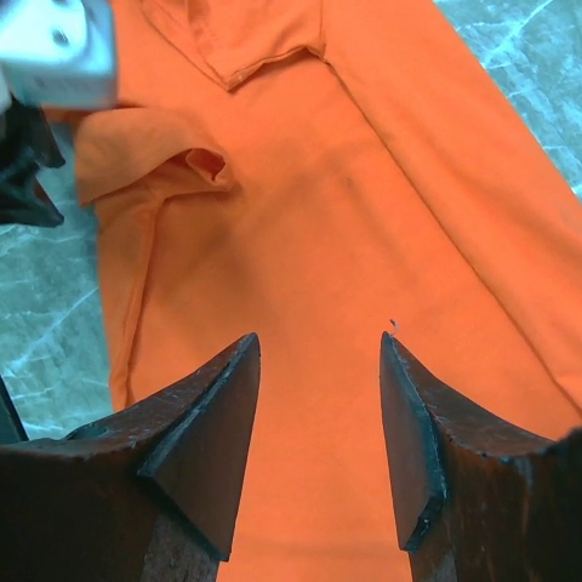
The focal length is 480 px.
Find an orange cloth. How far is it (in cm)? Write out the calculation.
Location: (309, 175)
Edge pixels: (111, 367), (539, 146)
Size in pixels = √((539 − 111)² + (367 − 146)²) = 482 px
Physical size ≈ 32.8 cm
Distance from the camera = focal length × physical size ÷ size in pixels = 480 × 32.8 ÷ 482 = 32.7 cm
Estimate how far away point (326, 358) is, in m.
0.32
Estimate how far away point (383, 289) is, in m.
0.32
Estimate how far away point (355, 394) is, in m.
0.32
